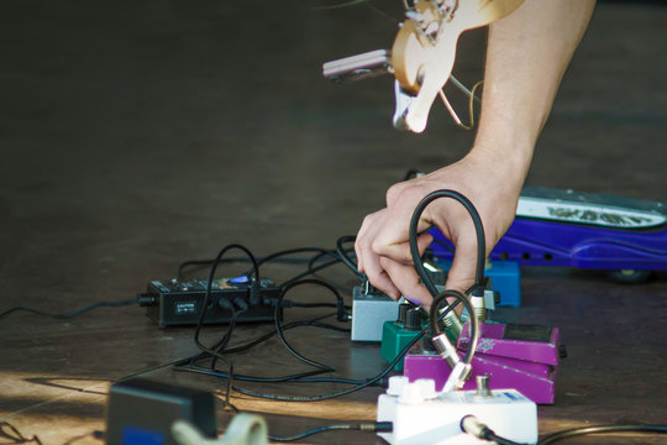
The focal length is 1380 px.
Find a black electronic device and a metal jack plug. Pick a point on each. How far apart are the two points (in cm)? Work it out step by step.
Black electronic device: at (219, 305), depth ≈ 133.3 cm
Metal jack plug: at (453, 364), depth ≈ 104.2 cm
Difference across the image ≈ 20.3 cm
Depth difference = 133.3 − 104.2 = 29.1 cm
Straight-line distance = √(difference across the image² + depth difference²) = √(20.3² + 29.1²) = 35.5 cm
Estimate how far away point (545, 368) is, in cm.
109.6
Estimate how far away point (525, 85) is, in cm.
115.1
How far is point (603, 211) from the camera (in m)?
1.609
